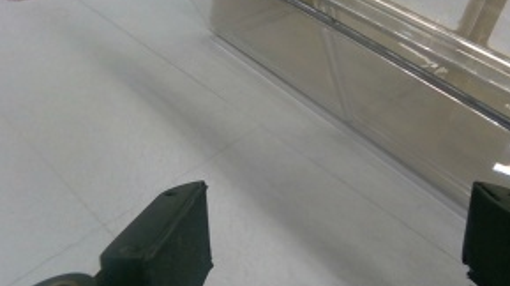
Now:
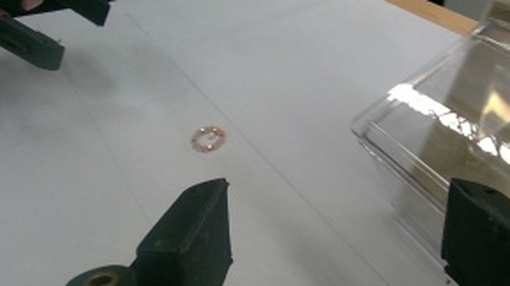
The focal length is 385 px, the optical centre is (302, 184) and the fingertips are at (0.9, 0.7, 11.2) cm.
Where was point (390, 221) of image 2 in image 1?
[207, 41]
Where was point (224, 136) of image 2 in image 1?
out of view
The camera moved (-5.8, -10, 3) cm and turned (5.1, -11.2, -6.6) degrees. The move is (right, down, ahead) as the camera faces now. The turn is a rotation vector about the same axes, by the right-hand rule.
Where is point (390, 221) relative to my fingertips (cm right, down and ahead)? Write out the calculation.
Match in image 1: (207, 41)
Lens distortion: small
Corrected for the turn = (207, 41) rotated by (-5.1, 11.2, 6.6) degrees = (300, 77)
Parallax in y = 77 - 221 = -144 px
Pixels from centre = 77 - 184 = -107 px
Depth = (focal length × move down - pixels from centre × move ahead) / parallax = (385 × (-10) - (-107) × 3) / (-144) = (-3850 - (-321)) / (-144) = -3529 / (-144) = 24.5 cm
Right of the camera = (x - centre x) × depth / focal length = (390 - 302) × 24.5 / 385 = 5.6 cm
Down from the camera = (y - centre y) × depth / focal length = (221 - 184) × 24.5 / 385 = 2.4 cm
From the fingertips = (right, down, depth) - fingertips = (5.6, 2.4, 24.5) - (0.9, 0.7, 11.2) = (4.7, 1.7, 13.3) cm
Between the fingers? no
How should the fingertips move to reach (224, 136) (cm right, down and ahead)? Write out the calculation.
Match in image 1: out of view, so can't triangulate
Estimated depth ≈ 30.5 cm
Right of the camera = (x - centre x) × depth / focal length = (224 - 302) × 30.5 / 385 = -6.2 cm
Down from the camera = (y - centre y) × depth / focal length = (136 - 184) × 30.5 / 385 = -3.8 cm
From the fingertips = (right, down, depth) - fingertips = (-6.2, -3.8, 30.5) - (0.9, 0.7, 11.2) = (-7.1, -4.5, 19.3) cm
Between the fingers? no
